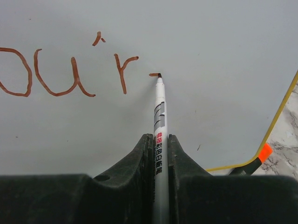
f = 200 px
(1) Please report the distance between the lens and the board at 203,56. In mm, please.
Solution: 182mm
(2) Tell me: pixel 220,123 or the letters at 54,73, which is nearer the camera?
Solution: the letters at 54,73
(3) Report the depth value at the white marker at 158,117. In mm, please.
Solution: 149mm
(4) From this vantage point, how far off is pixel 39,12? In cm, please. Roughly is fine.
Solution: 15cm
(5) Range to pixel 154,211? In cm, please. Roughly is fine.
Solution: 10cm
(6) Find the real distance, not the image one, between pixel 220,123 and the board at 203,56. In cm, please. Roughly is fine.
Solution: 9cm
